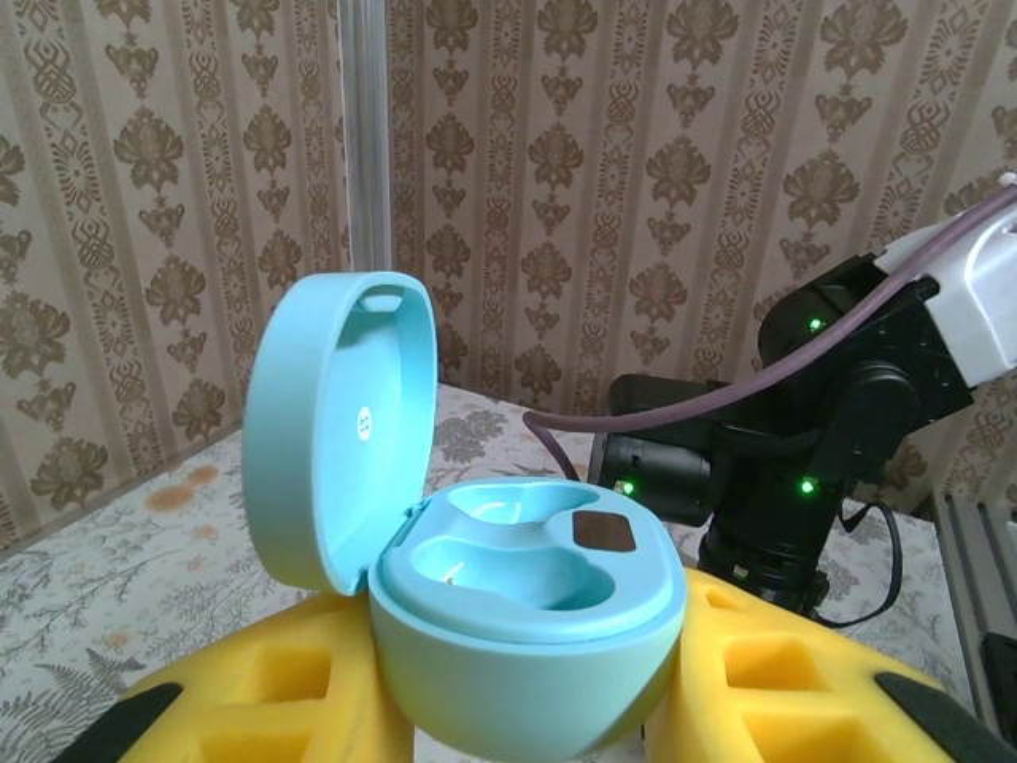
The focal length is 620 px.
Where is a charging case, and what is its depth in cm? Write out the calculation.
Position in the image: (528, 676)
Opposite edges: (260, 347), (640, 724)
Apparent span = √((640 - 260)² + (724 - 347)²) = 535 px
True span ≈ 5.8 cm
Distance = focal length · true span / apparent span = 620 · 5.8 / 535 = 6.7 cm
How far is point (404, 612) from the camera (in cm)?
6.8
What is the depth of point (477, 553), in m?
0.08
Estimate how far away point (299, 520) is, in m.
0.06
